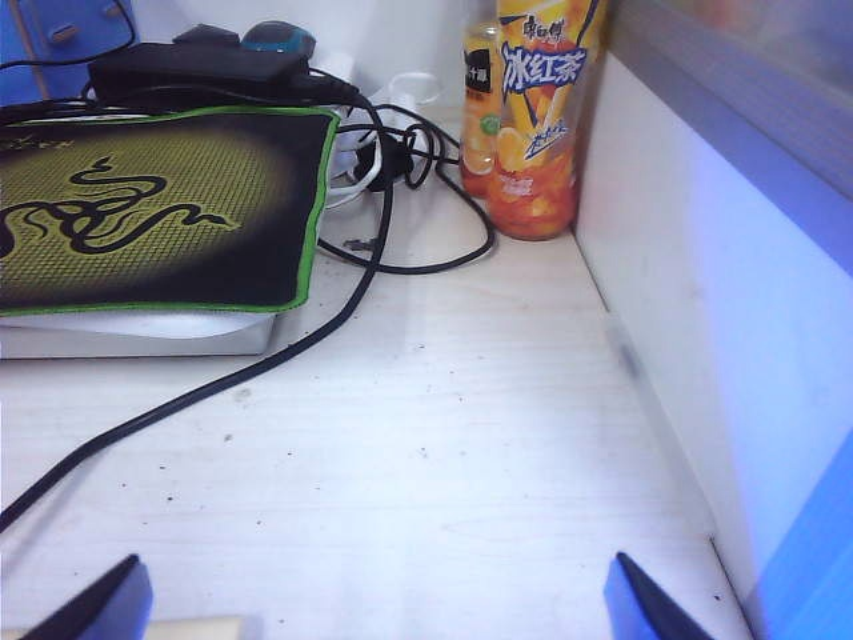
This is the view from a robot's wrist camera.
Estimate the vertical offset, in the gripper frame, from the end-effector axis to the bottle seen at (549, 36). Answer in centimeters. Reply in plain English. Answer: The gripper's vertical error to the bottle seen at (549, 36), expressed in its own frame, is 3.5 cm up.
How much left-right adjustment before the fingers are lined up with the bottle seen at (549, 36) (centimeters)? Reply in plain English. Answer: Laterally, the bottle seen at (549, 36) lies away from the gripper tips by 7.0 cm to the right.
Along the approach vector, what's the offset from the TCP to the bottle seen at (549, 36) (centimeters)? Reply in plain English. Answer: Only counting the approach direction, the bottle seen at (549, 36) is forward of the fingertip plane by 33.4 cm.
